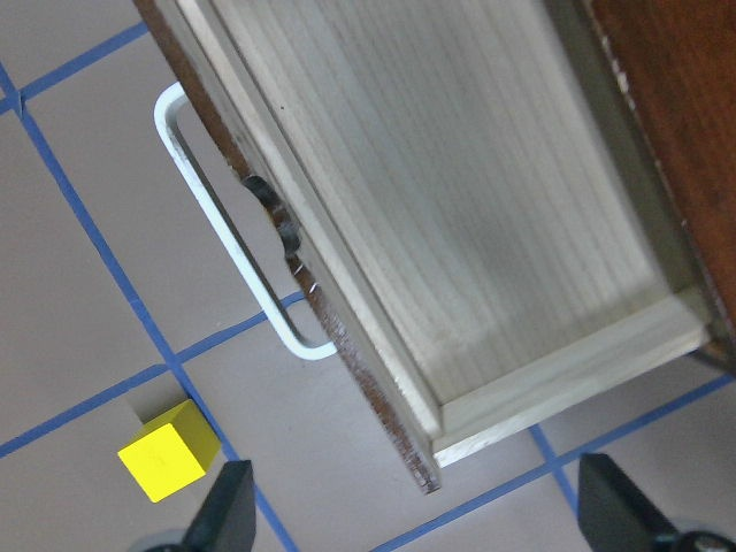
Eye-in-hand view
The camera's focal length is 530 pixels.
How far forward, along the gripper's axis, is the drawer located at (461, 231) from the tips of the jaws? 156 millimeters
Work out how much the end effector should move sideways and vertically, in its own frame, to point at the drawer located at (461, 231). 40 millimeters to the right / 68 millimeters up
